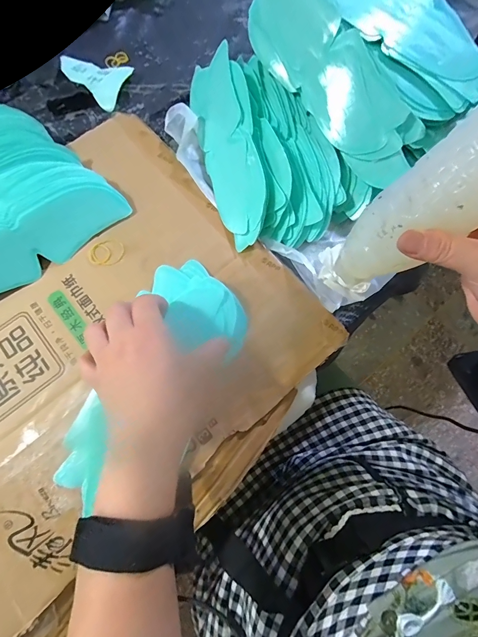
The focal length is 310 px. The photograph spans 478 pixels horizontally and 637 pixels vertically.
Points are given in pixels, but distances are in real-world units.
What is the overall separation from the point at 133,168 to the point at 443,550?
503 millimetres

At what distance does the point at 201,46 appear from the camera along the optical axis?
463 millimetres

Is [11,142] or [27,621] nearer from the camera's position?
[27,621]

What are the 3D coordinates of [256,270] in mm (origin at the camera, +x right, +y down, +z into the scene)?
(20, -54, 353)

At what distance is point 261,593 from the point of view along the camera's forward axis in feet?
1.006

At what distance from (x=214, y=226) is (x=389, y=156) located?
204 mm

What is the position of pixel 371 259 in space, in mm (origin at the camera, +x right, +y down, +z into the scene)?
(110, -49, 260)

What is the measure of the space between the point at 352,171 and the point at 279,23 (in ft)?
0.592

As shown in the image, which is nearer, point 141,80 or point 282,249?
point 282,249

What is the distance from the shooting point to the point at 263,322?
33.9 centimetres

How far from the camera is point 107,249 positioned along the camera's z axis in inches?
14.21

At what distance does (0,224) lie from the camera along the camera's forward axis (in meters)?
0.327

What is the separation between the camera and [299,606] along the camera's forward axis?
0.953ft

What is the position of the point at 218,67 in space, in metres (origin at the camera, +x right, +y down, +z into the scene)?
(-0.024, -0.297, 0.370)

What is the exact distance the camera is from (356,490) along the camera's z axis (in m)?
0.340

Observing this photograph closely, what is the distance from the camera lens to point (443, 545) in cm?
26.6

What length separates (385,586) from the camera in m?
0.247

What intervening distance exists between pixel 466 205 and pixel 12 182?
1.391ft

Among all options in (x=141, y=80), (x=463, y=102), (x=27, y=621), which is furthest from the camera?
(x=141, y=80)

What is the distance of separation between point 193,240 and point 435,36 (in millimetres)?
340

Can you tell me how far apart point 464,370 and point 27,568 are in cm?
42.8

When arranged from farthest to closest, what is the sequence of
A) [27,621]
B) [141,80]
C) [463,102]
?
[141,80] > [463,102] > [27,621]
